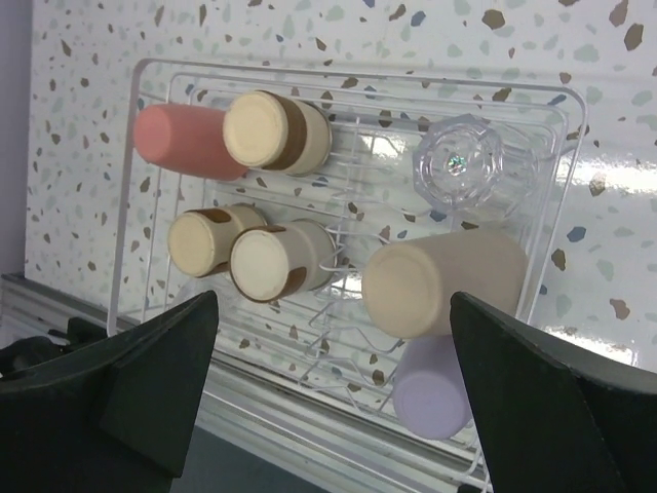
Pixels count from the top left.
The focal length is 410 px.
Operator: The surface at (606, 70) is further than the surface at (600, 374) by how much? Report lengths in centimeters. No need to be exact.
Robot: 26 centimeters.
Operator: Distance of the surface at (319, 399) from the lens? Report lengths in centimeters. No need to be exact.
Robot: 47 centimeters.
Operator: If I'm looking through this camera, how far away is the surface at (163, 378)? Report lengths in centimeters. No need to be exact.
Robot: 10 centimeters.
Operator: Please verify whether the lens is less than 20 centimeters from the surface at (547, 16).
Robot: No.
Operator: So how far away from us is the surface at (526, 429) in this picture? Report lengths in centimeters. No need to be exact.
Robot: 9 centimeters.
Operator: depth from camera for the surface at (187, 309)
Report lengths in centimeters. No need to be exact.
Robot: 12 centimeters.
